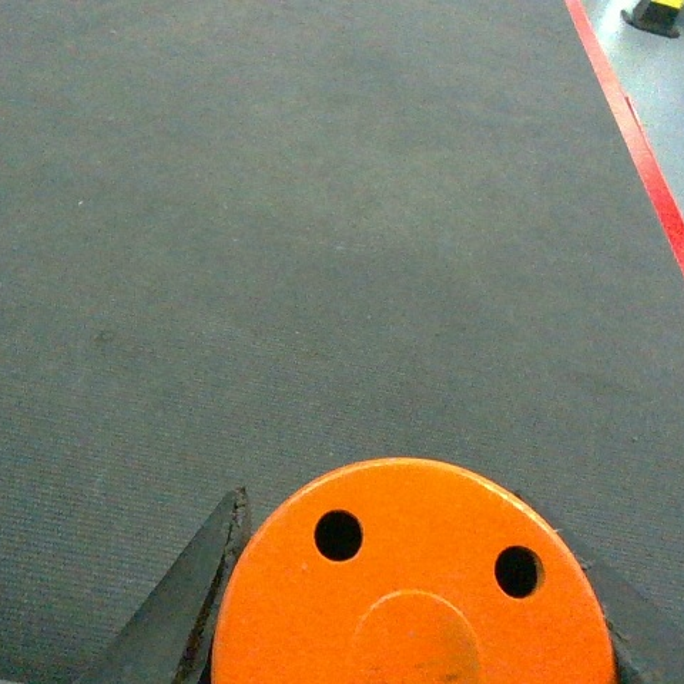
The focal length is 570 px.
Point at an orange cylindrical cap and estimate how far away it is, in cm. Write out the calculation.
Location: (415, 584)
Opposite edges: (232, 570), (582, 570)
Span in the image = 582 - 232 = 350 px
Real span: about 4.2 cm
Distance = focal length * real span / span in the image = 570 * 4.2 / 350 = 6.8 cm
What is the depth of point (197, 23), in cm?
57.0
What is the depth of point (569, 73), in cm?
66.9
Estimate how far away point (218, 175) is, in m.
0.41
